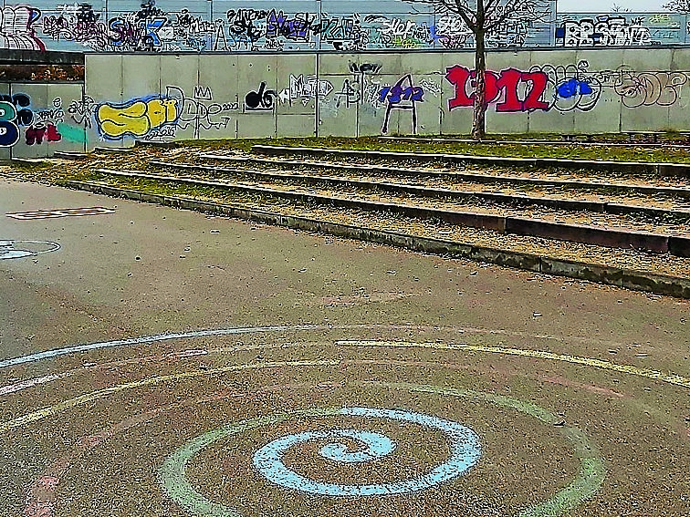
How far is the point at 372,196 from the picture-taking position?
14.9m

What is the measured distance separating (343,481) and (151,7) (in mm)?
42235

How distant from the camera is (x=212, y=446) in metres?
4.67

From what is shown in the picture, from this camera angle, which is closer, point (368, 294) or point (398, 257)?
point (368, 294)

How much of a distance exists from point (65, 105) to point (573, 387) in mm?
29293

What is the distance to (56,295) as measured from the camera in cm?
850

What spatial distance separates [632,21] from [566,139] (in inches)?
637

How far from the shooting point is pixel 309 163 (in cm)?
1958

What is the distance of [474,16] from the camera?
2565 cm

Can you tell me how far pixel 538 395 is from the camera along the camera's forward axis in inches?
219

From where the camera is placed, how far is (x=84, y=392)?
5.55 meters

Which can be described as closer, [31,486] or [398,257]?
[31,486]

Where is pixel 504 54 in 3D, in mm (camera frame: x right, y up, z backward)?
(5195, 6693, -30695)

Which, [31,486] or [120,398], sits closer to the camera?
[31,486]

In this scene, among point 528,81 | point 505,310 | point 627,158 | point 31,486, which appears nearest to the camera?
point 31,486

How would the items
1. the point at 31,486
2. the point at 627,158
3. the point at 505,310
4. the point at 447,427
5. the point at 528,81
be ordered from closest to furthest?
the point at 31,486, the point at 447,427, the point at 505,310, the point at 627,158, the point at 528,81

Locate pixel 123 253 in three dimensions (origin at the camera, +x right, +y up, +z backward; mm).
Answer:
(-2616, 60, -11118)

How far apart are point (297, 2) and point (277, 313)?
126 feet

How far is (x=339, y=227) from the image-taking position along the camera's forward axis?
1276 cm

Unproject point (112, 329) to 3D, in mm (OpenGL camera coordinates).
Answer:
(-1766, -536, -7181)

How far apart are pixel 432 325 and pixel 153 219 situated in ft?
27.5

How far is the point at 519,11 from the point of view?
26599 millimetres

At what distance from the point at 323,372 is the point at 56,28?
1594 inches
